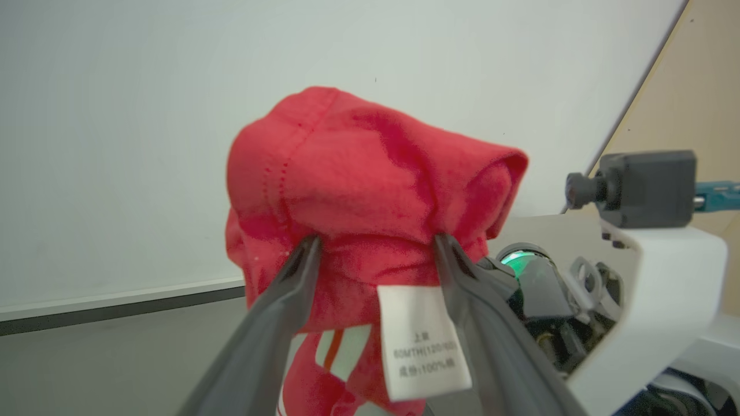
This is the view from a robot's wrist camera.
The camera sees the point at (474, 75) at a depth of 76cm.
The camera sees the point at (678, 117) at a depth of 105cm.
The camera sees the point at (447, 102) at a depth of 76cm.
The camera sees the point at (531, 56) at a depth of 83cm.
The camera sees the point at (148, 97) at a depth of 44cm.
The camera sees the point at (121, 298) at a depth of 56cm.
